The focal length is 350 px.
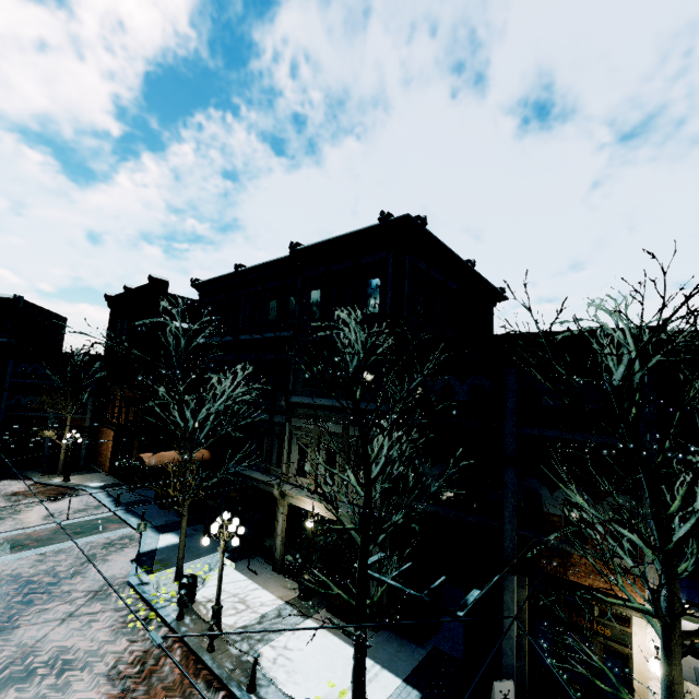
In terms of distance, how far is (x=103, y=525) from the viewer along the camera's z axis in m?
18.7

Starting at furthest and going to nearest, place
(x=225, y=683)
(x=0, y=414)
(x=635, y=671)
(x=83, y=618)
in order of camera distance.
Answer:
(x=0, y=414) > (x=83, y=618) > (x=225, y=683) > (x=635, y=671)

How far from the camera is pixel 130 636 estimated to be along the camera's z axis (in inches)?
429

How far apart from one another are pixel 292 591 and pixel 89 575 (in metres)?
8.28

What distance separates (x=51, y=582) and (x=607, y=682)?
19.2 meters

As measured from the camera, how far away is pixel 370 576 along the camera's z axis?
9.08 meters

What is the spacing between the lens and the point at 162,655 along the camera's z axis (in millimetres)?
10203

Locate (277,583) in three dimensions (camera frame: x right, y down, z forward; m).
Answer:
(-2.88, 9.42, 14.05)

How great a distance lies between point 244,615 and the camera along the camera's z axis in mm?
11992

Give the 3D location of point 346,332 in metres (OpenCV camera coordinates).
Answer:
(-0.07, -0.46, 9.52)

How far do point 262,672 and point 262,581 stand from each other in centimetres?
464

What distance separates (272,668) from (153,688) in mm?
3030

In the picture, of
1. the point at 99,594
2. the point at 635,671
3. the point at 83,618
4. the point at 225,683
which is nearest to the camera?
the point at 635,671

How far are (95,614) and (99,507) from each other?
38.2 ft

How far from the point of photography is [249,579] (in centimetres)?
1423

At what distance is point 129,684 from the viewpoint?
9.19 meters

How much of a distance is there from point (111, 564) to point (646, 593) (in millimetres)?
18672

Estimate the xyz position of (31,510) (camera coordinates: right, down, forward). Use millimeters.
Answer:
(-18390, 9305, 20188)

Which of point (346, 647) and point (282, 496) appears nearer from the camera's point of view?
point (346, 647)

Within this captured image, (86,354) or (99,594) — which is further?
(86,354)

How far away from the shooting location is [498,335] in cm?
1030

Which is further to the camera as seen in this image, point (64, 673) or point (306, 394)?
point (306, 394)

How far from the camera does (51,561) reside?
14.9 meters
